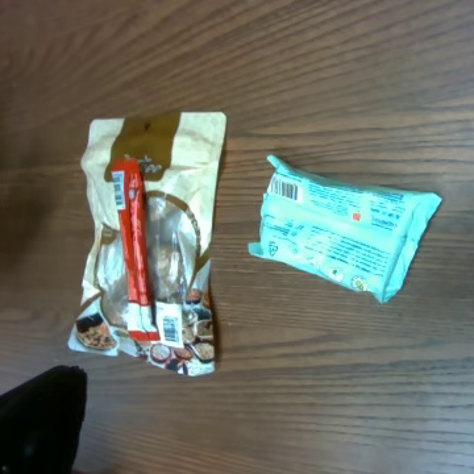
<question>Measuring horizontal pixel position from the image's left edge, is the teal packet at column 342, row 229 nearer to that edge than the barcode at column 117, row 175?</question>
<answer>no</answer>
<question>If the barcode were slid straight toward the teal packet at column 342, row 229, would it move left or right across the image?</question>
<answer>right</answer>
